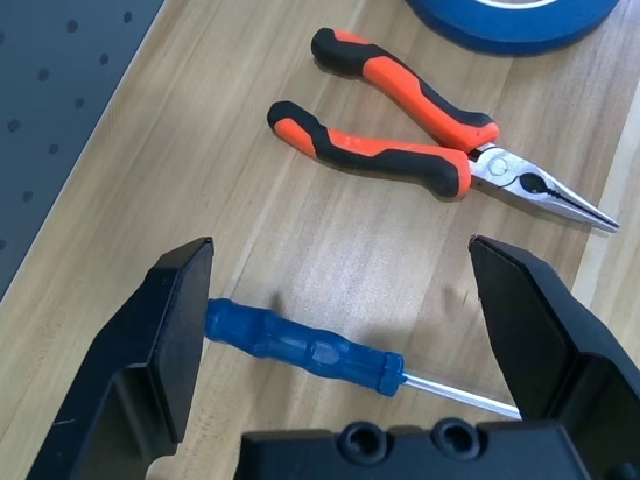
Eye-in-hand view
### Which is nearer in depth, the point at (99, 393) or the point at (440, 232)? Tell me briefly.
That would be the point at (99, 393).

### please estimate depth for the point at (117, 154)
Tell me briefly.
238 mm or so.

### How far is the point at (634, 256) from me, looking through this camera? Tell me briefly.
Around 198 mm.

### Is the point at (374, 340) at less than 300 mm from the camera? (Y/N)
Y.

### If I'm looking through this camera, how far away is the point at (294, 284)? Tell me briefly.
It's roughly 215 mm from the lens.

